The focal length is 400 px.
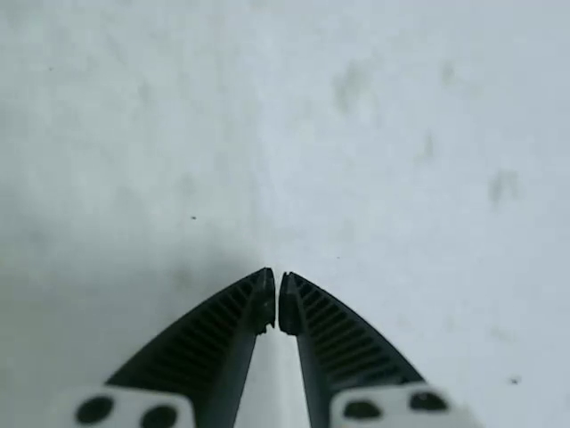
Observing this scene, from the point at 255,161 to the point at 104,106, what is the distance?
5.1cm

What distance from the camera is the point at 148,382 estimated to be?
84mm

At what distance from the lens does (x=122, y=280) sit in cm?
12.6

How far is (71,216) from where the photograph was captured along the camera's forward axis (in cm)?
12.4

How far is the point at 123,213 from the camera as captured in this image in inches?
5.03

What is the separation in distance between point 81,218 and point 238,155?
5.3 cm

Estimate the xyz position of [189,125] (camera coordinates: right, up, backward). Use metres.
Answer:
(-0.035, 0.030, -0.135)

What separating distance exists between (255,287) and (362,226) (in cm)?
5.3

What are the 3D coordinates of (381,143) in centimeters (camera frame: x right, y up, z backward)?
(3.4, 2.7, -15.5)

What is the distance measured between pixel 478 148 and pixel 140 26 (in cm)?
13.6

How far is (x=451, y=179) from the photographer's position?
0.16 meters

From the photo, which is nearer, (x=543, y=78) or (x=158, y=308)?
(x=158, y=308)

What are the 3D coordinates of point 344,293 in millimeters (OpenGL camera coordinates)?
(18, -29, -147)

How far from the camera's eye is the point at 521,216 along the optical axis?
17.1 centimetres

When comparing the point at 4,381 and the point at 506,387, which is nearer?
the point at 4,381

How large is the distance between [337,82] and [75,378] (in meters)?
0.13

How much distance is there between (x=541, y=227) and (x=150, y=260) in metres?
0.16

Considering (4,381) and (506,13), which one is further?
(506,13)

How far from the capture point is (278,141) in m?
0.14

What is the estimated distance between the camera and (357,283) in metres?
0.15

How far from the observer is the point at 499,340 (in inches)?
6.44
